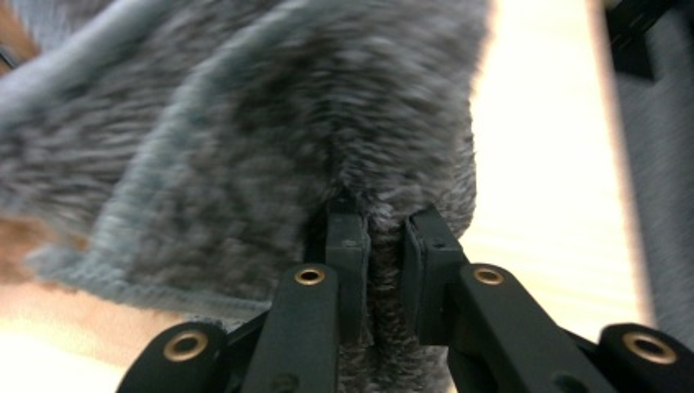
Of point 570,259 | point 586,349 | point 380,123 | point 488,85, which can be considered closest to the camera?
point 586,349

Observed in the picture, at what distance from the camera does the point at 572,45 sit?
8.87 inches

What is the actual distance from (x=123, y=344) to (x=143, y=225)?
0.070 meters

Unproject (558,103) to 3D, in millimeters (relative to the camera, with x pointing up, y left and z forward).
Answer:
(53, -123, 204)

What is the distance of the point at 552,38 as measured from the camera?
0.225 m

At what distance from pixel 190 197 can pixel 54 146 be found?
0.126ft

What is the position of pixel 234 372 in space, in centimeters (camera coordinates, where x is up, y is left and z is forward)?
(-3.1, 2.0, 6.3)

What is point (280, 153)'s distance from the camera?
0.301 ft

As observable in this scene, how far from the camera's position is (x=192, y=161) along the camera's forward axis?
87 mm

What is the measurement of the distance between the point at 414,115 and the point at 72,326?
144mm

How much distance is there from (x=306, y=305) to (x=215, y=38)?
64 mm

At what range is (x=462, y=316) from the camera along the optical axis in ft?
0.228

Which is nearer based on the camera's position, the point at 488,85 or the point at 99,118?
the point at 99,118

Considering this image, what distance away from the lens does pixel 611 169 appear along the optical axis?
7.54 inches

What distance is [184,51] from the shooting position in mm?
84

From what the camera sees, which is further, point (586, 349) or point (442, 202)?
point (442, 202)

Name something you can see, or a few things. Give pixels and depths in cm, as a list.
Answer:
- grey cloth (246, 140): 8.9 cm

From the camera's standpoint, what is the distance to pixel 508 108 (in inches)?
7.77
